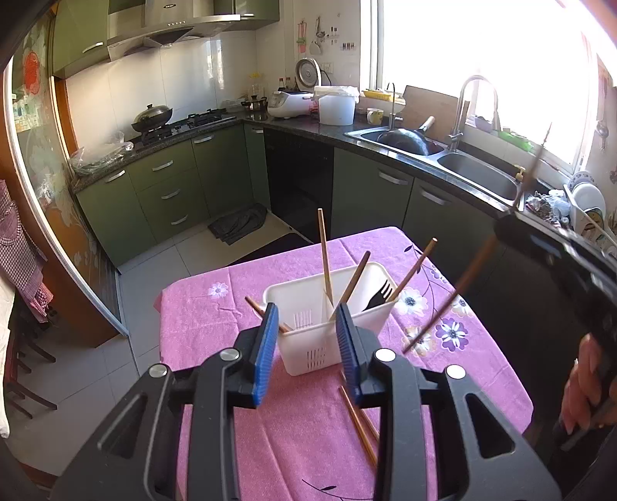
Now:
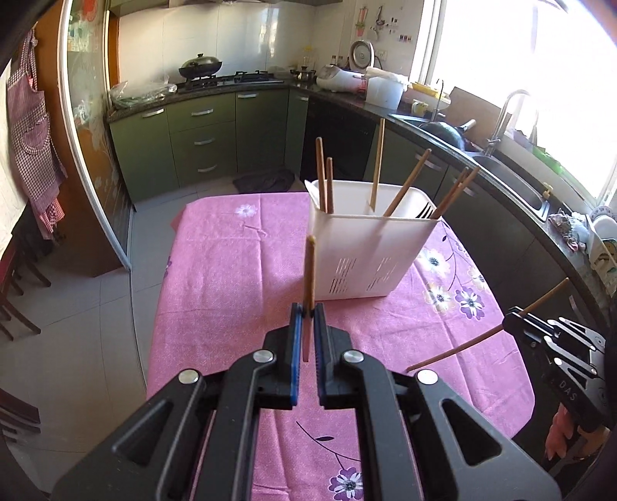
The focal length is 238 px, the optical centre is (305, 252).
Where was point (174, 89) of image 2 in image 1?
[130, 147]
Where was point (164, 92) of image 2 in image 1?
[122, 152]
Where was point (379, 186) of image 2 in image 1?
[332, 273]
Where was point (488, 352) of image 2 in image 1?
[476, 378]
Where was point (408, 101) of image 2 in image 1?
[363, 111]
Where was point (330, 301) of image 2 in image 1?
[310, 373]
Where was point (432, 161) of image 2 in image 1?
[397, 176]
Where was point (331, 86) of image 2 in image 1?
[283, 113]
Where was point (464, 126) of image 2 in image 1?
[423, 127]
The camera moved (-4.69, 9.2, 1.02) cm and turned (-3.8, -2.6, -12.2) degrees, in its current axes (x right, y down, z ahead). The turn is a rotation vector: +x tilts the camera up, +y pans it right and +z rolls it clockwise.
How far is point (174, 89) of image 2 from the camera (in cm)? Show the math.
Match in image 1: (130, 147)
Lens distortion: too large to triangulate
Depth ≈ 112.8 cm
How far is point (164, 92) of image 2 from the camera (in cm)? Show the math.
Match in image 1: (122, 152)
Lens distortion: too large to triangulate
Depth ≈ 109.1 cm
